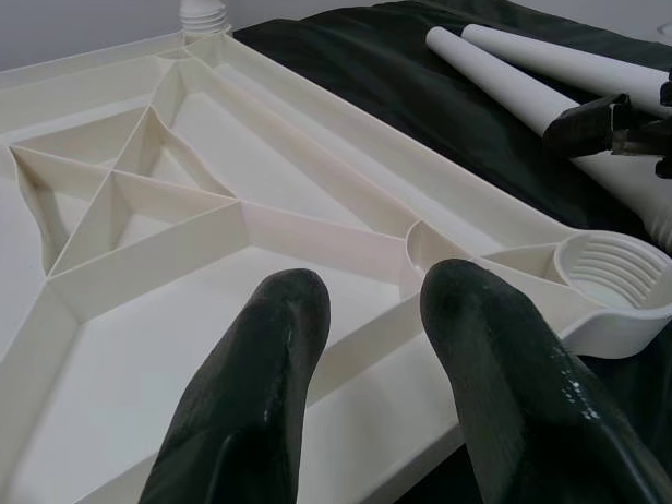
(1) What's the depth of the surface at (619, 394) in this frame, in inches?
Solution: 7.4
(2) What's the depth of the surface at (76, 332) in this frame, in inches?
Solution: 8.6
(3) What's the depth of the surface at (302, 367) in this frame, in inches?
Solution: 3.1
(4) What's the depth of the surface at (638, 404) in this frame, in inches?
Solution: 7.3
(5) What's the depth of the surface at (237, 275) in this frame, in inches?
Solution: 9.7
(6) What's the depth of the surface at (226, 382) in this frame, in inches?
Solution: 2.4
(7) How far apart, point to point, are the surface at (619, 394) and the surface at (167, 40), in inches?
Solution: 19.8
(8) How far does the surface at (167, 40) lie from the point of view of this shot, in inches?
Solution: 18.5
